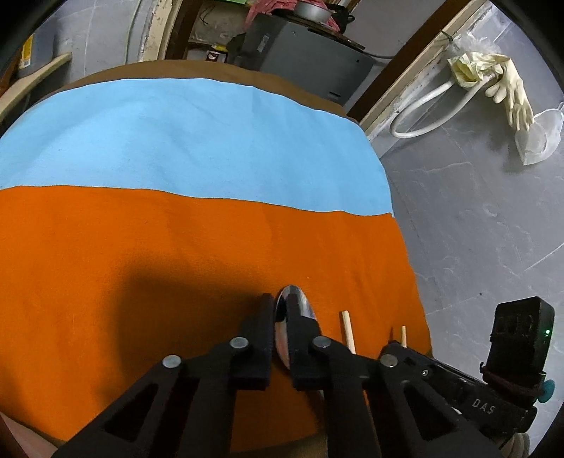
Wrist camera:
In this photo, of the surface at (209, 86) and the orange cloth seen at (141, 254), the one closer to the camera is the orange cloth seen at (141, 254).
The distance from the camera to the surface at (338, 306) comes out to 14.3cm.
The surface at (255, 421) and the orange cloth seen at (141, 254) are 10.8cm apart.
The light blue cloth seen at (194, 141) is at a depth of 14.1cm.
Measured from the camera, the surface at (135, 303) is 8.8cm away.
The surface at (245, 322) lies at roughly 9.4cm from the camera.
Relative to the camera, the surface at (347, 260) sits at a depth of 16.3cm.
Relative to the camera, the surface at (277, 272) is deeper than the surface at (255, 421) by 4.5cm.
